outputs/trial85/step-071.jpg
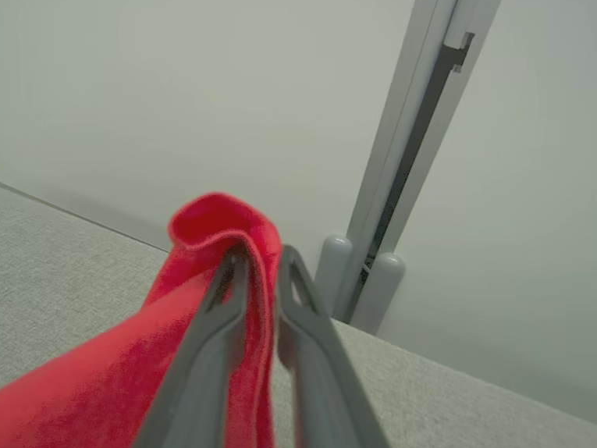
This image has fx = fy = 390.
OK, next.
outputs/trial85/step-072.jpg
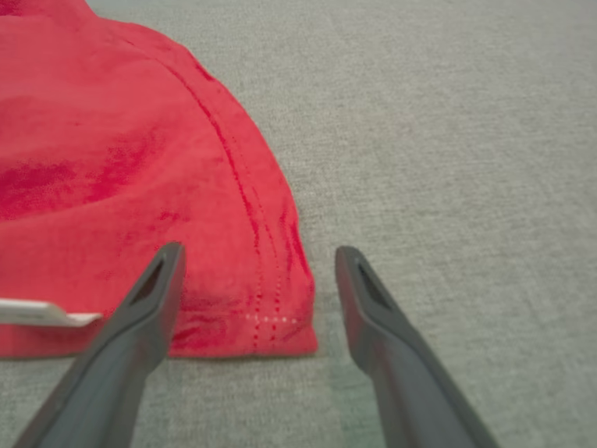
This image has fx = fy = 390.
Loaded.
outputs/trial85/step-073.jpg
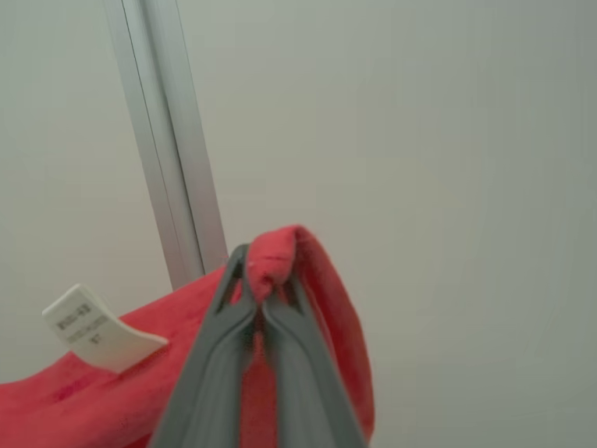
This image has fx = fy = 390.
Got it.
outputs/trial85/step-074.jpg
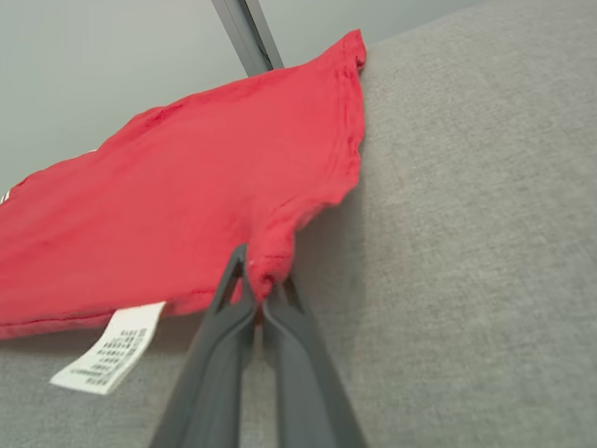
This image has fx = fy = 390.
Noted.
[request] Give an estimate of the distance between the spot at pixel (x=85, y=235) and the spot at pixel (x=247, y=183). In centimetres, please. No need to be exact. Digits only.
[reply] 11
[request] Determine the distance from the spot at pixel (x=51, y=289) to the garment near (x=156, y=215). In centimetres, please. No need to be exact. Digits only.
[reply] 7
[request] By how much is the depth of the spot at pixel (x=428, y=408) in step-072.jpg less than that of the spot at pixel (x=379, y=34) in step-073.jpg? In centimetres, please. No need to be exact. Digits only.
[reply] 26
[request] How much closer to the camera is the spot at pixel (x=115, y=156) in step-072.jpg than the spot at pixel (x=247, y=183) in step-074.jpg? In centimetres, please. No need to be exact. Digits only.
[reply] 6
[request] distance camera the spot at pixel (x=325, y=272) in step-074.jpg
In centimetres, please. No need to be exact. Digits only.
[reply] 17
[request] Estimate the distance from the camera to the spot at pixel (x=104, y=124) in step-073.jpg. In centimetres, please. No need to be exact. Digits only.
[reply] 35
